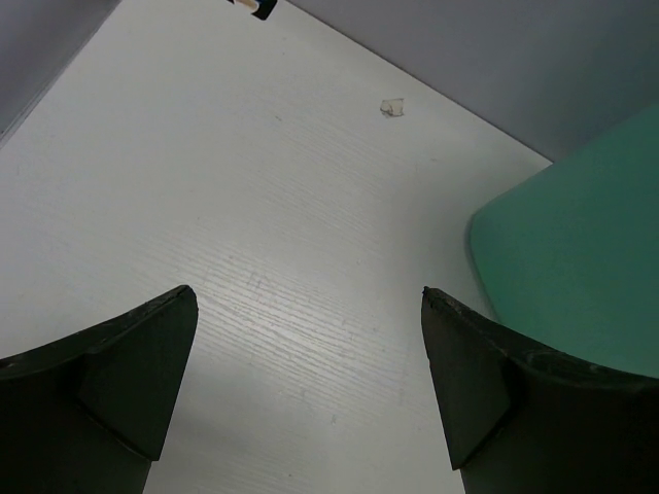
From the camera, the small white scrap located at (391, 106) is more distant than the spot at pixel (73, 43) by 7.8 cm.
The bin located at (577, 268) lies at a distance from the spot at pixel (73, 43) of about 43.6 cm.
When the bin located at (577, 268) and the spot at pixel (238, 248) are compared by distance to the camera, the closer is the bin located at (577, 268).
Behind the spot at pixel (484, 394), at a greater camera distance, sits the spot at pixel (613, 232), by 16.2 cm.
